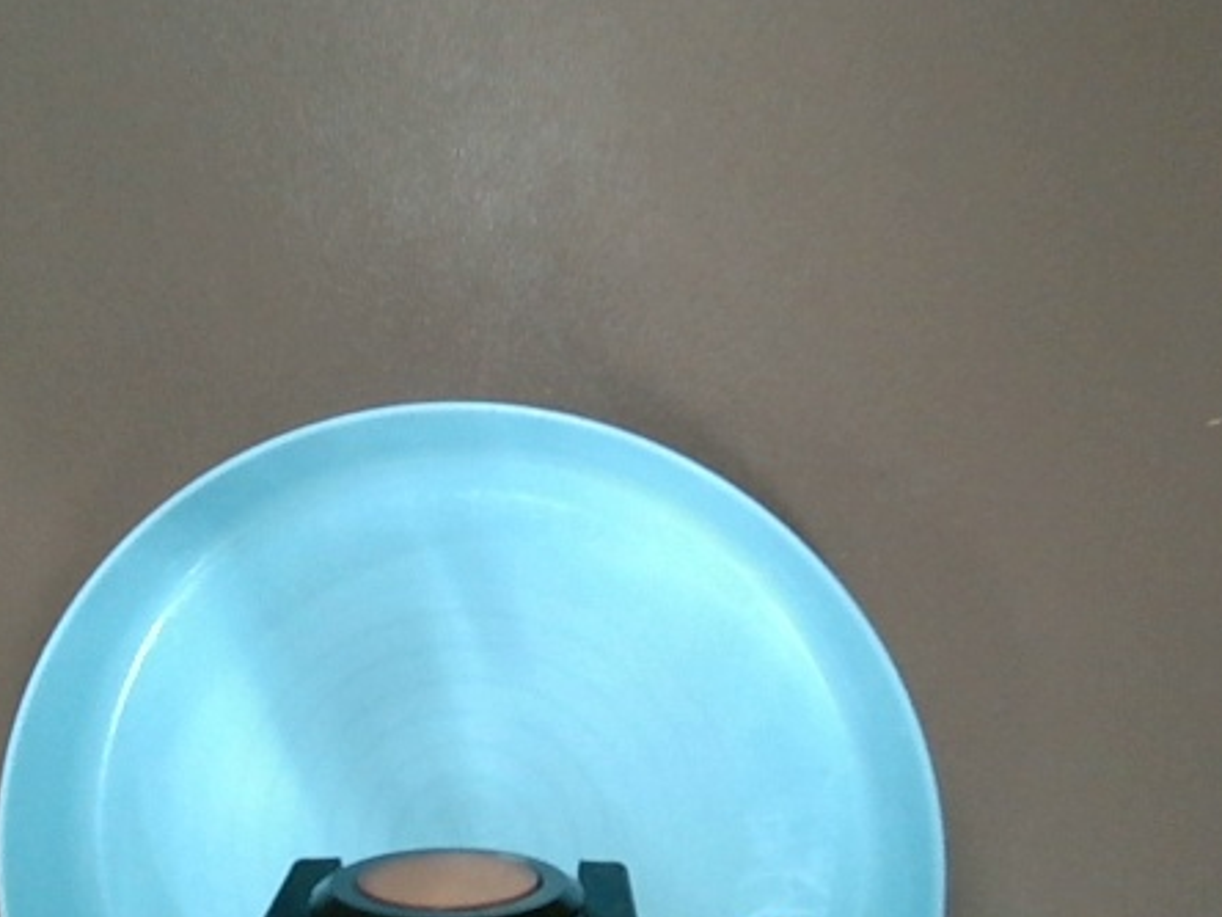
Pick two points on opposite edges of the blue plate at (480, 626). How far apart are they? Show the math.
Real size ≈ 17.3 cm
Edges: (17, 721), (911, 717)
Apparent size = √((911 - 17)² + (721 - 717)²) = 894 px
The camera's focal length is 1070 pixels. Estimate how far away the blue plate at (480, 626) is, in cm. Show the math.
Distance from the camera = focal length · real size / apparent size = 1070 · 17.3 / 894 = 20.7 cm
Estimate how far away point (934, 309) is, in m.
0.21
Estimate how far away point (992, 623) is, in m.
0.22
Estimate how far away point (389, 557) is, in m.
0.22
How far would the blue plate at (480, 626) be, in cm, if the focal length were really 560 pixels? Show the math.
Distance from the camera = focal length · real size / apparent size = 560 · 17.3 / 894 = 10.8 cm
